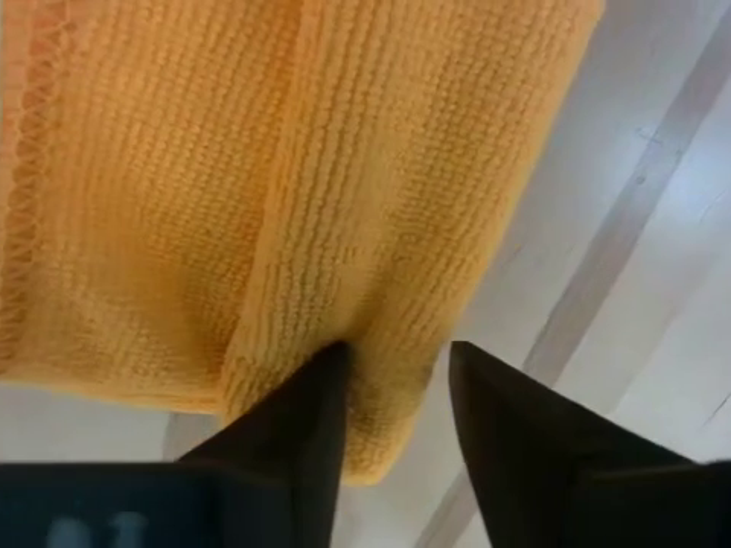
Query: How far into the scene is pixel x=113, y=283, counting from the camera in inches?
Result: around 3.6 inches
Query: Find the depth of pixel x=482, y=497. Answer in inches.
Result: around 3.4 inches
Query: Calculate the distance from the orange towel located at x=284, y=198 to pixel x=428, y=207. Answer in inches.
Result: around 1.1 inches
